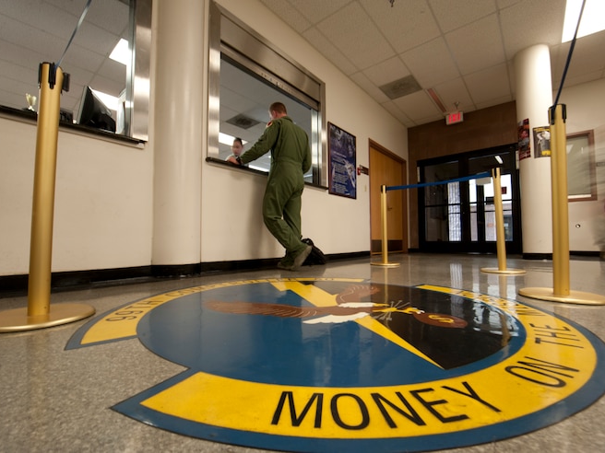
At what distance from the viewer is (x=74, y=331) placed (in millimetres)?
861

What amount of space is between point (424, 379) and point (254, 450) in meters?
0.31

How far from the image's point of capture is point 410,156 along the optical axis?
226 inches

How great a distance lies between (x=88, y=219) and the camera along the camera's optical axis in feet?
5.89

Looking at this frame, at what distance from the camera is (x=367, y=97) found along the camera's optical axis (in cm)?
458

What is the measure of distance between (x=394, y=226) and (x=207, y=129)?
3.98m

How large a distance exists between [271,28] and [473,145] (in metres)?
4.01

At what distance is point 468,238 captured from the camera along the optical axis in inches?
200

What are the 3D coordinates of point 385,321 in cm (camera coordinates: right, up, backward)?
(25, -29, -85)

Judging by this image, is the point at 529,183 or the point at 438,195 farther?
the point at 438,195

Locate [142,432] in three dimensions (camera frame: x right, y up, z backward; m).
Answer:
(-0.21, -0.28, -0.39)

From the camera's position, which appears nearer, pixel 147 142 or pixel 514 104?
pixel 147 142

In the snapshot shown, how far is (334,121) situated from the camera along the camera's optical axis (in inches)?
151

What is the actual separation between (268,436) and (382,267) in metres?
2.35

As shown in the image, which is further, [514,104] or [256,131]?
[256,131]

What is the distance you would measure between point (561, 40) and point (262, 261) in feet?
14.4

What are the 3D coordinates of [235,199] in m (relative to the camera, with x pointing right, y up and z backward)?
(-0.58, 0.24, -2.53)

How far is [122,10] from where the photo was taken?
303 centimetres

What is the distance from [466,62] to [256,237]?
12.0 feet

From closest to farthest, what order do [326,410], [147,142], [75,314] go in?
[326,410] → [75,314] → [147,142]

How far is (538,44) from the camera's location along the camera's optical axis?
3413 mm

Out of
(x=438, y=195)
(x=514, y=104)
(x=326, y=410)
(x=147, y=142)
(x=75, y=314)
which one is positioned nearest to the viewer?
(x=326, y=410)

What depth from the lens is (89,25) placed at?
126 inches
